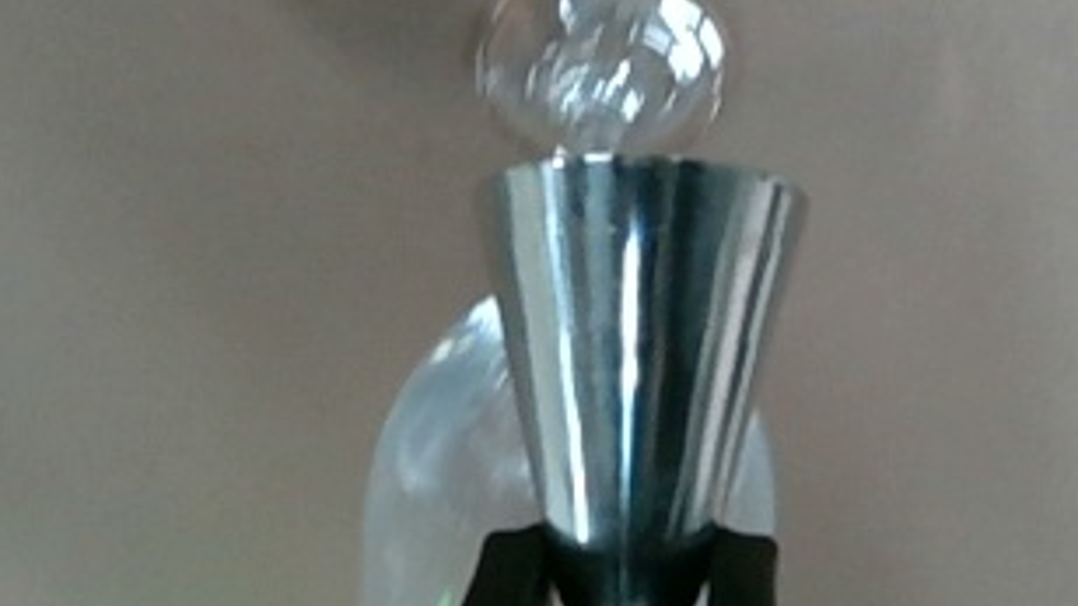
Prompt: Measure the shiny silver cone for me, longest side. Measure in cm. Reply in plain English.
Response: The length of the shiny silver cone is about 4.1 centimeters.

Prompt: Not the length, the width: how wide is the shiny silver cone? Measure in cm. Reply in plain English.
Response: To fit around the shiny silver cone, the fingers should spread 2.7 centimeters.

